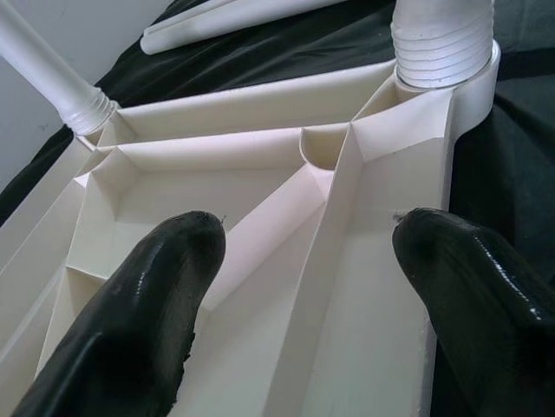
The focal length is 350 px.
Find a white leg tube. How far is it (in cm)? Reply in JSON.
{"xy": [83, 108], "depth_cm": 30.5}
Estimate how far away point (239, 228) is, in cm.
18.1
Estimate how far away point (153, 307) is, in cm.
6.2
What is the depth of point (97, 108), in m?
0.313
